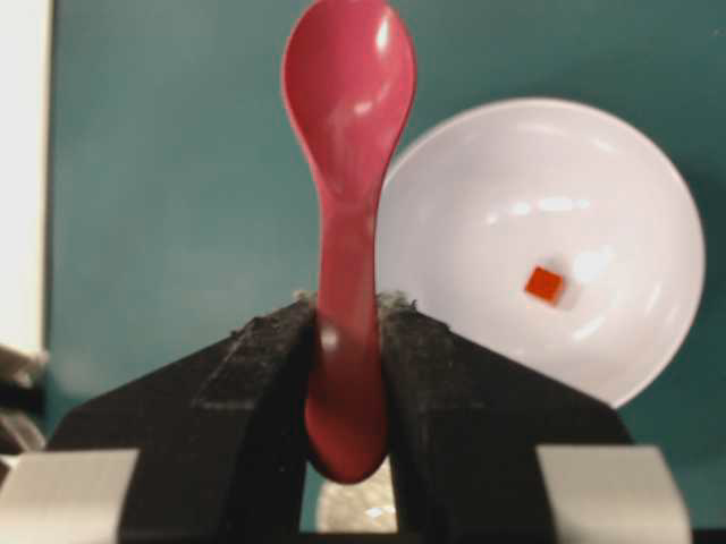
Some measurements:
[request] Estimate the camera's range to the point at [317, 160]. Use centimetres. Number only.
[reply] 16.8
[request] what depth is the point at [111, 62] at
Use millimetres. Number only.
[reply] 567
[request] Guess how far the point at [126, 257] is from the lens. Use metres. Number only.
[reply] 0.506
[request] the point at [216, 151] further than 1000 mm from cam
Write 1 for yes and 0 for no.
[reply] 0
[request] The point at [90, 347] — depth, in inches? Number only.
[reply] 19.6
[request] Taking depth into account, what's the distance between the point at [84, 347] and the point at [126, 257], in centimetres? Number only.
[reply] 6.7
